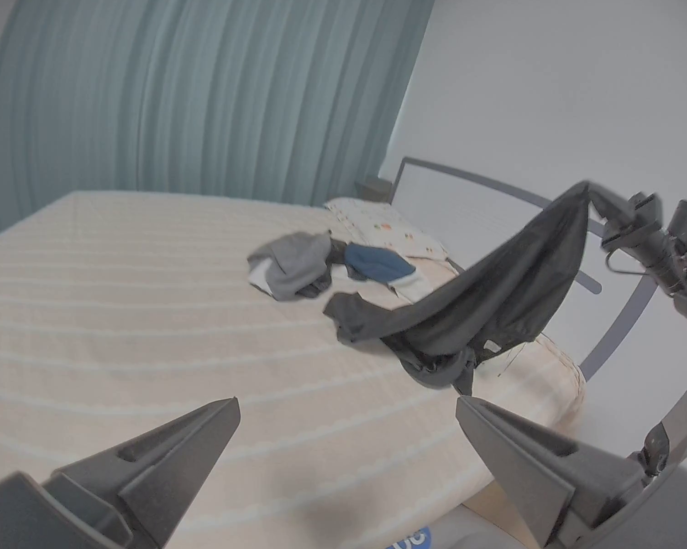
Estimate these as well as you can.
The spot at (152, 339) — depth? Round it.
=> 33cm
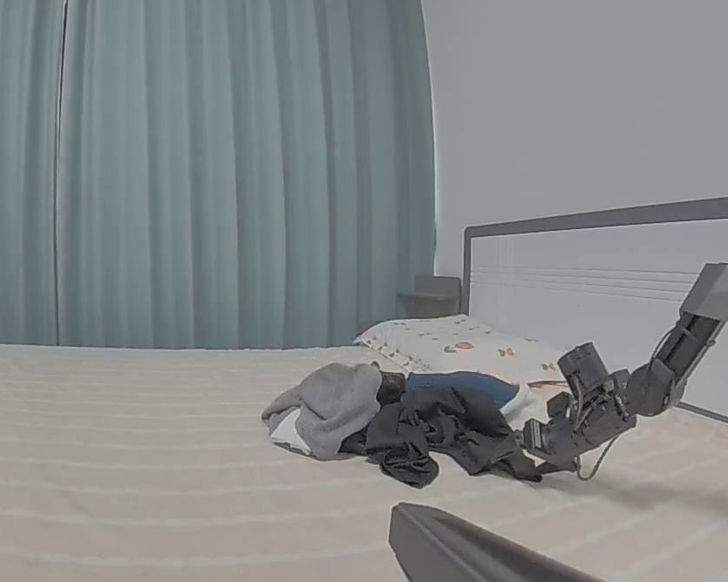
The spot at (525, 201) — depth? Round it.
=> 159cm
